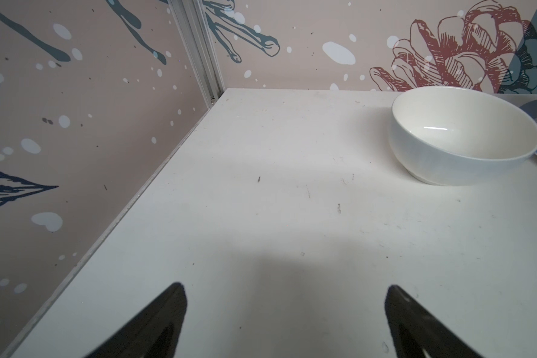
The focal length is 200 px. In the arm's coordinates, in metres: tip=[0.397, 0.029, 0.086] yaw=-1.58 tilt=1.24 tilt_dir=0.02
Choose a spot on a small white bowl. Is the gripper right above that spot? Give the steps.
Small white bowl: pixel (462, 136)
Going straight down, the gripper lands at: (294, 328)
Gap right in the picture ≈ 0.197 m
Gap up in the picture ≈ 0.162 m
Picture right, in the arm's axes = (cos(yaw), sin(yaw)) = (cos(-1.58), sin(-1.58)) = (-0.009, -1.000)
Picture up, in the arm's axes = (-sin(yaw), cos(yaw)) = (1.000, -0.009)
Move = gap right · picture right + gap up · picture up = 0.197 · (-0.009, -1.000) + 0.162 · (1.000, -0.009) = (0.160, -0.198) m
Target = tip + move = (0.397, 0.029) + (0.160, -0.198) = (0.557, -0.169) m
Length of the move = √(0.160² + (-0.198)²) = 0.255 m
Lined up (within 0.02 m)? 0.255 ≥ 0.02, so no
